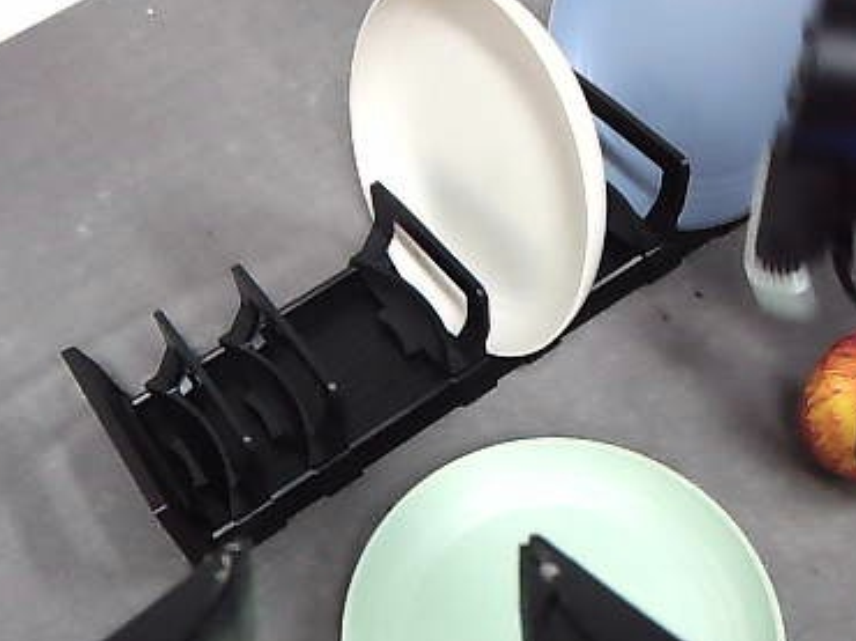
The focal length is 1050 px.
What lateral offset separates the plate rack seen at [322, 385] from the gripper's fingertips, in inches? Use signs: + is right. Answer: -1.3
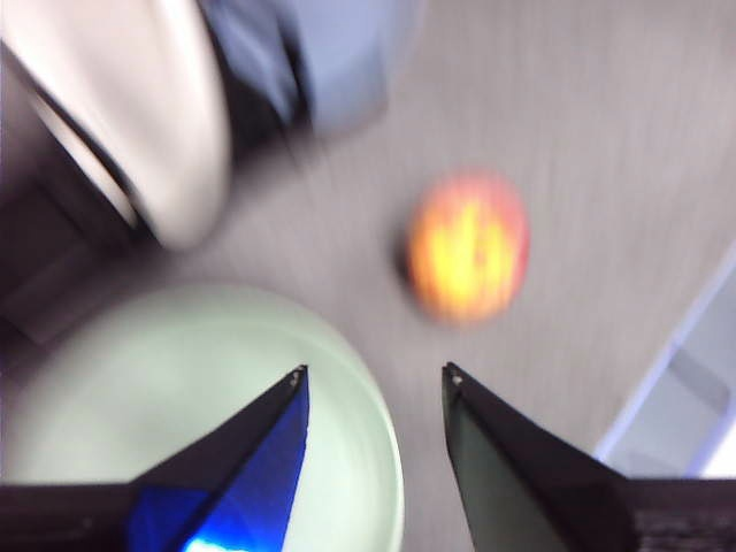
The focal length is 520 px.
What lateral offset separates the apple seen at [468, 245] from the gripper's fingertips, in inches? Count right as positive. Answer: 2.2
